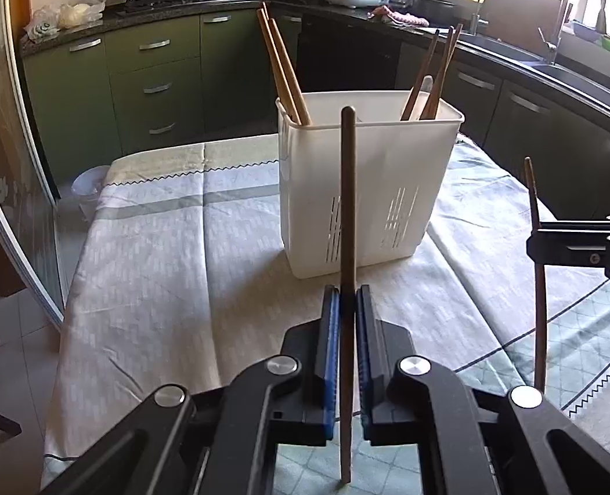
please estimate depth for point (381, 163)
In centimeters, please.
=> 25.6 cm
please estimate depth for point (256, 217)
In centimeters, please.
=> 39.5 cm
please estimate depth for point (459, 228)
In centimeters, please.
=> 39.1 cm
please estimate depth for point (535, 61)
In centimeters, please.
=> 93.4 cm
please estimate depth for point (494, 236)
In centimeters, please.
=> 38.5 cm
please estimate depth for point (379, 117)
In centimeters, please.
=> 28.9 cm
